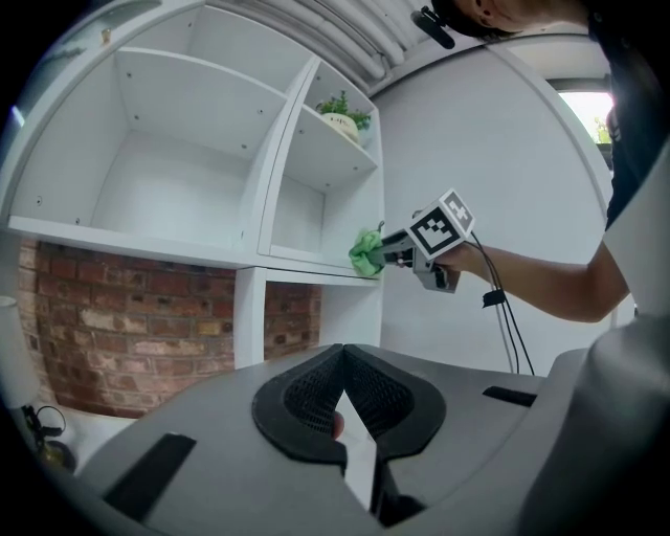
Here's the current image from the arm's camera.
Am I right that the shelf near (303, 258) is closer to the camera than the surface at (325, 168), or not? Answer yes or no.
yes
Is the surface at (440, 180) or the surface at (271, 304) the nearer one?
the surface at (271, 304)
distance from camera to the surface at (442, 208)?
around 17.7 cm
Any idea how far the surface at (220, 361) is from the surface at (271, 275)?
around 40.5 cm
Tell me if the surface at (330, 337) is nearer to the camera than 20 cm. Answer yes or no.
no
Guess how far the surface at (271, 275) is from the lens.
around 20.3 cm
